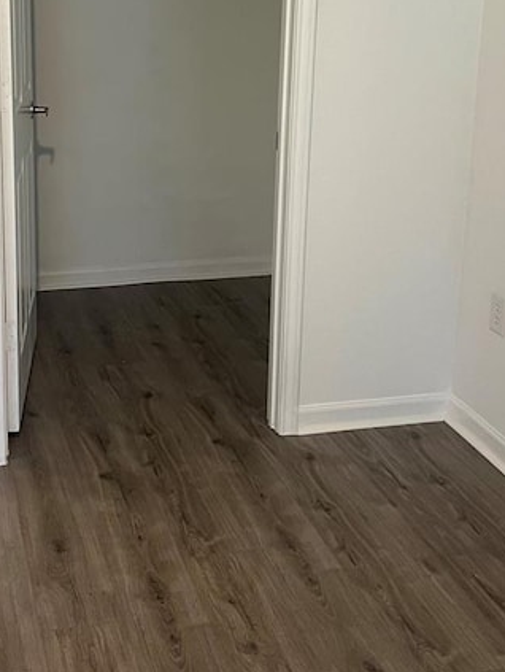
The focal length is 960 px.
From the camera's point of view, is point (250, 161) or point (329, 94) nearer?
point (329, 94)

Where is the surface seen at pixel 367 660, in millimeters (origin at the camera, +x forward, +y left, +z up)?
(2310, -254, -723)

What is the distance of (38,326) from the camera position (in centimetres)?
409

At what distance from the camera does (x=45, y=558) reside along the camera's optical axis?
2.58 m

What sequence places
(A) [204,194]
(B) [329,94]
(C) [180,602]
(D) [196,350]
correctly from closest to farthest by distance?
(C) [180,602], (B) [329,94], (D) [196,350], (A) [204,194]

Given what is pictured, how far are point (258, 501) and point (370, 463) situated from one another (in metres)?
0.45

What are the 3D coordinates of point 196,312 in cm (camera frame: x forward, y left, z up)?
(434, 26, 11)

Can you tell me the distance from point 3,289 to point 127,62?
1.80 metres

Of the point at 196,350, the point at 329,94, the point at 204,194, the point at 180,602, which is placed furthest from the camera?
the point at 204,194

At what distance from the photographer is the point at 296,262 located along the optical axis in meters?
3.09

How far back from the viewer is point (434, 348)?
133 inches

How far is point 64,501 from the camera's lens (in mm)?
2842

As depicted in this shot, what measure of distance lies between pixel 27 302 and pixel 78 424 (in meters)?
0.55

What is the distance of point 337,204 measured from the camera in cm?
307

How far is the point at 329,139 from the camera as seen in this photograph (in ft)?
9.78

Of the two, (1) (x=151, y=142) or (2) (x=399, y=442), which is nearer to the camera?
(2) (x=399, y=442)

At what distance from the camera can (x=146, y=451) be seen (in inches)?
124

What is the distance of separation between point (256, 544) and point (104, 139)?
234 cm

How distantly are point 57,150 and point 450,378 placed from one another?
2075 mm

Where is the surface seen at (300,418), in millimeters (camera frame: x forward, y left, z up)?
(3303, -158, -270)

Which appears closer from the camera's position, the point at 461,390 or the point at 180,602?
the point at 180,602

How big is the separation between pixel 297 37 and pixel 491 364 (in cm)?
122

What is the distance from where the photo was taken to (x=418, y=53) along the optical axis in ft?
9.75
